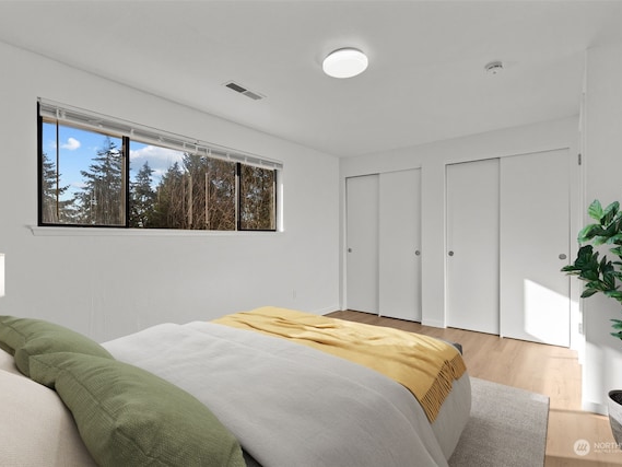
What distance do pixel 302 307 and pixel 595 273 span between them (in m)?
3.27

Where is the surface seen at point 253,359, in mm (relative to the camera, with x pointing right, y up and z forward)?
(-257, -555, 1485)

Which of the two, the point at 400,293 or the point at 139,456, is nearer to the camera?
the point at 139,456

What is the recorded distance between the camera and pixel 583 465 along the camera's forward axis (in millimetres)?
1835

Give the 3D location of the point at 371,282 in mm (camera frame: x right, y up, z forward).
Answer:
(925, -759, 5229)

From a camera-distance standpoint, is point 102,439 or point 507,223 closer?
point 102,439

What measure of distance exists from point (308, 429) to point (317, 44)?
2.20m

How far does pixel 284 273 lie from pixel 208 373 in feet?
10.2

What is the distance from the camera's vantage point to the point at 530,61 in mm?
2507

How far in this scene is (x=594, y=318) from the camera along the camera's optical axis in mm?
2302

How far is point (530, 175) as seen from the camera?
3.90 meters

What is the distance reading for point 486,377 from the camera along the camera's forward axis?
9.49ft

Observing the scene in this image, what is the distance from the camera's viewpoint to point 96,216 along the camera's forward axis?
2791mm

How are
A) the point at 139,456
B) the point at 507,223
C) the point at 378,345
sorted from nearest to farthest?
the point at 139,456 → the point at 378,345 → the point at 507,223

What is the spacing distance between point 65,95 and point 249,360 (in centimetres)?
245

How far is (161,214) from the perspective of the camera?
3220mm

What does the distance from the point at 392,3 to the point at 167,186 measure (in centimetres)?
249

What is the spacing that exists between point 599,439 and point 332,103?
314cm

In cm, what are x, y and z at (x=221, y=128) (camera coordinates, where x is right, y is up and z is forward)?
(-97, 114, 363)

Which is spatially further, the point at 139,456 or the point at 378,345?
the point at 378,345

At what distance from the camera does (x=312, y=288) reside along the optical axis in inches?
192

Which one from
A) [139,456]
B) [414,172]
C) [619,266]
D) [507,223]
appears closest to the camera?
[139,456]

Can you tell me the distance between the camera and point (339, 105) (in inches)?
129
